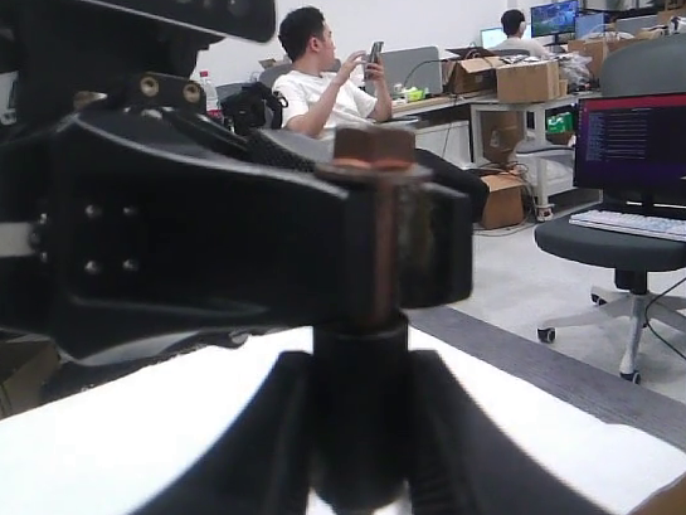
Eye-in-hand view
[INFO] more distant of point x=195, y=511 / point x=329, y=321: point x=329, y=321
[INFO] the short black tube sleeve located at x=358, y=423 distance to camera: 107 millimeters
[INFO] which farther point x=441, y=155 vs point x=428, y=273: point x=441, y=155
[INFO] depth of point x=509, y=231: 3368 millimeters
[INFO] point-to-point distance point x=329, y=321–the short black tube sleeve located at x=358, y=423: 18 millimeters
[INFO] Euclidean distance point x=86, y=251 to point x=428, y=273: 75 millimeters
